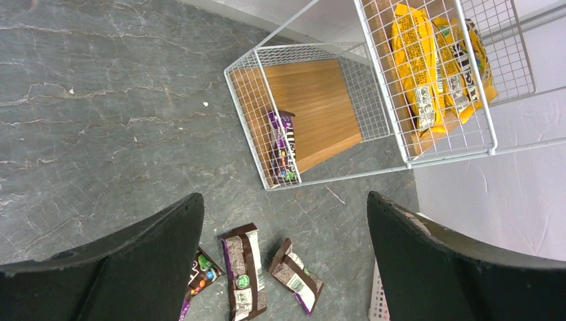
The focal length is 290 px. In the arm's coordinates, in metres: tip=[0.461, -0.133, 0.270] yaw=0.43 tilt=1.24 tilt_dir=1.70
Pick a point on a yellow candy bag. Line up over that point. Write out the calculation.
Yellow candy bag: pixel (413, 45)
Where the gripper would land: (143, 218)
Offset right in the picture: about 0.149 m
Offset up in the picture: about 0.152 m
Picture right, in the arm's axes = (cos(yaw), sin(yaw)) = (cos(0.43), sin(0.43)) = (0.909, 0.417)
Picture up, in the arm's axes = (-sin(yaw), cos(yaw)) = (-0.417, 0.909)
Move = offset right * picture right + offset up * picture up = 0.149 * (0.909, 0.417) + 0.152 * (-0.417, 0.909) = (0.072, 0.200) m
Target = tip + move = (0.461, -0.133) + (0.072, 0.200) = (0.533, 0.067) m
Distance to move = sqrt(0.072^2 + 0.200^2) = 0.213 m
Lined up already (within 0.02 m)? 0.213 >= 0.02, so no
